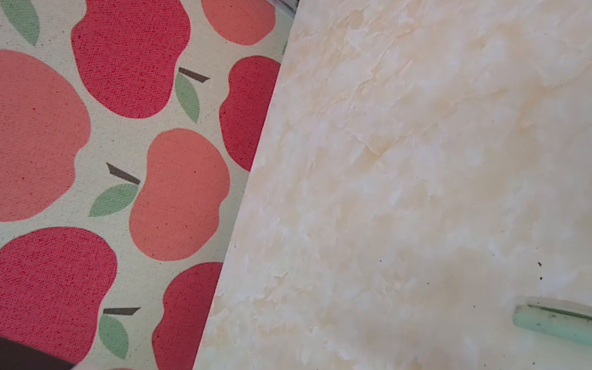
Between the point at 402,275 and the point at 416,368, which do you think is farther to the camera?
the point at 402,275

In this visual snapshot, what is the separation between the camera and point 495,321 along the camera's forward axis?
0.810 feet

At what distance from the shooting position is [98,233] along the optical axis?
572 millimetres

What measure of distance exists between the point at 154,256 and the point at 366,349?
38.6 centimetres

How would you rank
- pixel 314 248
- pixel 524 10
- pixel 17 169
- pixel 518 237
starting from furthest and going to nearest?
pixel 17 169 → pixel 314 248 → pixel 524 10 → pixel 518 237

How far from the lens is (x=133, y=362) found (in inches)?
23.31

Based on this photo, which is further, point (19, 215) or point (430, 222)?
point (19, 215)

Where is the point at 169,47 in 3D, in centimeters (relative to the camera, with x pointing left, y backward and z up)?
(17.8, -62.9, 18.4)

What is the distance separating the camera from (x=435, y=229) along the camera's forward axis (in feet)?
1.02

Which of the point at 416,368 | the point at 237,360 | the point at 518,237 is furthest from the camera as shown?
the point at 237,360

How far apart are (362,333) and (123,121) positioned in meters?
0.44

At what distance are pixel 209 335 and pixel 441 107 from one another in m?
0.43

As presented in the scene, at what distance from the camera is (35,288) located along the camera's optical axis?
534 mm

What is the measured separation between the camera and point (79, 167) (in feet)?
1.85

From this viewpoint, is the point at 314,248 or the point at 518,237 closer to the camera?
the point at 518,237

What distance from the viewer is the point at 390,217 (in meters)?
0.36

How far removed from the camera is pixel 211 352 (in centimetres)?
54.8

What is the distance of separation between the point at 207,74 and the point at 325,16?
0.20 m

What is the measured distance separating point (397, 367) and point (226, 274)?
0.34m

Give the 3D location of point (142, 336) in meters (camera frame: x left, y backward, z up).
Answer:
(0.219, -0.599, -0.210)

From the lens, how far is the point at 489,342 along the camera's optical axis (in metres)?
0.25

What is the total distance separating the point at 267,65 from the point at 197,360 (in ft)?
1.51

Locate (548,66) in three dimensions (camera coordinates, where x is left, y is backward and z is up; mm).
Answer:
(-189, -277, 82)
